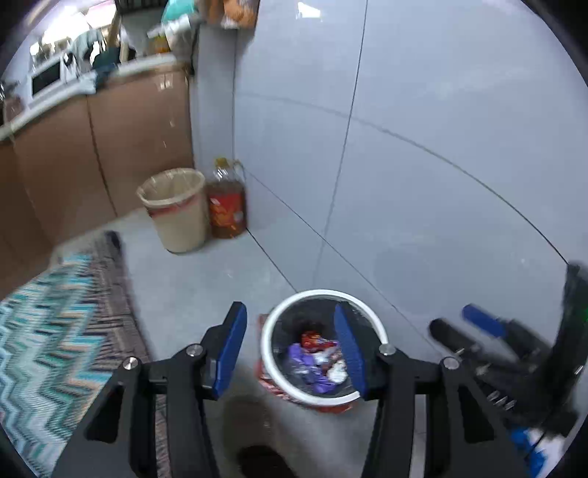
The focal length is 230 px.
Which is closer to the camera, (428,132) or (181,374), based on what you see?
(181,374)

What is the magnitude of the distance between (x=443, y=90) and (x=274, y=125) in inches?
18.38

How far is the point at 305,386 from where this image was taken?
0.460 m

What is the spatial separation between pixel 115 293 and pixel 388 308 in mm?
484

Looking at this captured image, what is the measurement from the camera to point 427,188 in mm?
287

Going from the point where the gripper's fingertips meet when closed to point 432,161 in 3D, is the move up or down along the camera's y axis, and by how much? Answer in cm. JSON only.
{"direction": "up", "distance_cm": 15.9}

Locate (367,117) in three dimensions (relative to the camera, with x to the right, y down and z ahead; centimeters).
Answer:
(13.2, -22.2, 32.5)

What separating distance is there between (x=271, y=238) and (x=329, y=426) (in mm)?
669

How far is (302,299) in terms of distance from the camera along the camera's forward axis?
0.475 meters

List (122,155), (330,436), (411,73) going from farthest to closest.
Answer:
(122,155)
(330,436)
(411,73)

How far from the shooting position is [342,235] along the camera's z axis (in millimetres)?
500

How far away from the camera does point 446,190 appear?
10.21 inches

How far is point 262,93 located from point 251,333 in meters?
0.742

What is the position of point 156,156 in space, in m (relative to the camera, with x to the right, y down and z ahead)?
(-0.614, -0.416, 0.835)

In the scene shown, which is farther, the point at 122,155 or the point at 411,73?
the point at 122,155

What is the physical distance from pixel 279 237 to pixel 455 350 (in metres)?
0.682

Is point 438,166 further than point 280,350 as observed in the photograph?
No

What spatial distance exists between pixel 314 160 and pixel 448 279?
37.4cm

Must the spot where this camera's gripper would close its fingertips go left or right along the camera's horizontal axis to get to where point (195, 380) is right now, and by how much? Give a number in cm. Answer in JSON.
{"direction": "left", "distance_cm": 3.2}

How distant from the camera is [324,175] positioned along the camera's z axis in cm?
47.9

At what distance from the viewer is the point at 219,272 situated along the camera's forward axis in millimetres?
841

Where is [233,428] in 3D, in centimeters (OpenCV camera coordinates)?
(-14.3, 45.1, 41.4)

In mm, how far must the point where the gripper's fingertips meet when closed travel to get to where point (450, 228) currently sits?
283

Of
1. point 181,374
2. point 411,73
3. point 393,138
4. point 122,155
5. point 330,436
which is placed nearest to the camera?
point 181,374

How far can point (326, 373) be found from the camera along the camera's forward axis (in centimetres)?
46.9

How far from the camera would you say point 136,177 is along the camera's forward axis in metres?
0.836

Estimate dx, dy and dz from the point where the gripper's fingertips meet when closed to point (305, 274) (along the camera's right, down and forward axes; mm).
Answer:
(46, 51, 579)
